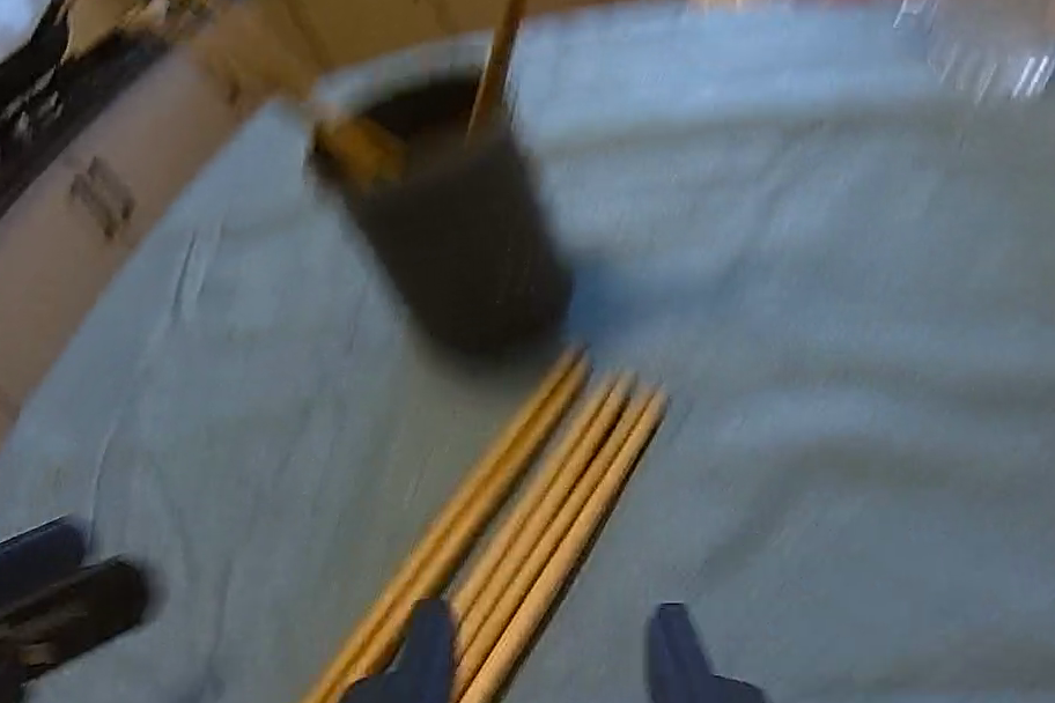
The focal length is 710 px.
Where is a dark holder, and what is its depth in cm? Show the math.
Location: (458, 235)
Edges: (382, 267), (531, 173)
Apparent span = √((531 - 382)² + (267 - 173)²) = 176 px
Physical span ≈ 6.3 cm
Depth = focal length · physical span / apparent span = 710 · 6.3 / 176 = 25.4 cm
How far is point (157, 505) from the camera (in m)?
0.298
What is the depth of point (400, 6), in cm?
135.1
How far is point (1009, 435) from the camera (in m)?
0.193
